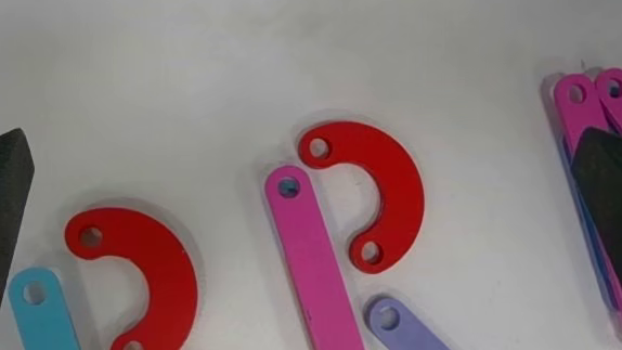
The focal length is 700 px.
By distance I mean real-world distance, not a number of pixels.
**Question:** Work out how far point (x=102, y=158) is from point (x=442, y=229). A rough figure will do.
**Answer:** 15 centimetres

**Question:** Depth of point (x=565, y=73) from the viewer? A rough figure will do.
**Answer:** 34 centimetres

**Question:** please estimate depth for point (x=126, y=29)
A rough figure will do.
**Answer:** 30 centimetres

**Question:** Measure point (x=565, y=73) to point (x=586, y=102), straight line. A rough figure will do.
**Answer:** 2 centimetres

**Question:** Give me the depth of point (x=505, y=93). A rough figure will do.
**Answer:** 34 centimetres

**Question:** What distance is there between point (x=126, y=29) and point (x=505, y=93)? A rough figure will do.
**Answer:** 18 centimetres

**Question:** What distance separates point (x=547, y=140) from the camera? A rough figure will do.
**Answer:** 34 centimetres

